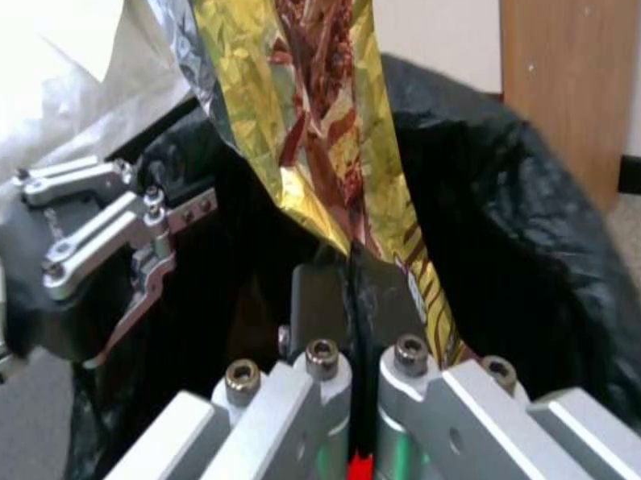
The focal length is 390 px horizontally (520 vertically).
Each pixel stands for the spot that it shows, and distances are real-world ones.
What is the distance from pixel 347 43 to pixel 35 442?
2.485ft

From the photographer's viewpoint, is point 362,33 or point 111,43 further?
point 111,43

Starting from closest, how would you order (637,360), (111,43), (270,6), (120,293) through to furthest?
(270,6) < (637,360) < (120,293) < (111,43)

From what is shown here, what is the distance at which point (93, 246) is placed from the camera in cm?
17.1

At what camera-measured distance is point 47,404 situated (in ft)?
2.022

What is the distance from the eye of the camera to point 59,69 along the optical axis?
1.673 feet

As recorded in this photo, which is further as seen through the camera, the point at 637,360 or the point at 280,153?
the point at 637,360

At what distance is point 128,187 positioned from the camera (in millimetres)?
213

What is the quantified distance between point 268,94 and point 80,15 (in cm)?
48.4

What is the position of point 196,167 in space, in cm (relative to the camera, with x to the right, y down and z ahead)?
(-7.1, -3.1, 22.4)

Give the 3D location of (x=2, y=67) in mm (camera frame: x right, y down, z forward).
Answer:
(-402, -164, 483)

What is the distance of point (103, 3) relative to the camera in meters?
0.467

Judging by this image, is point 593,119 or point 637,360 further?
point 593,119

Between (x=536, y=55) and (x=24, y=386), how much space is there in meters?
0.794

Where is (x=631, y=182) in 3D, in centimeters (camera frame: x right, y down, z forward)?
(52.6, -7.3, 68.2)

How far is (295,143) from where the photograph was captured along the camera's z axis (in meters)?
0.125

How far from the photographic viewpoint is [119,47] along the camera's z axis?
0.553 meters

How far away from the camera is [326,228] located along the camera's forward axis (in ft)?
0.407

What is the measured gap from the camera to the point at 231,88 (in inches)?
4.52

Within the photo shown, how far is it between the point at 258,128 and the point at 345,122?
0.032m

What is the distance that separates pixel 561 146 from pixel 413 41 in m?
0.232

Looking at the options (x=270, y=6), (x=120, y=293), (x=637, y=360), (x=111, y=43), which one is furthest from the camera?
(x=111, y=43)

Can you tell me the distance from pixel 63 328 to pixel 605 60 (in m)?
0.678
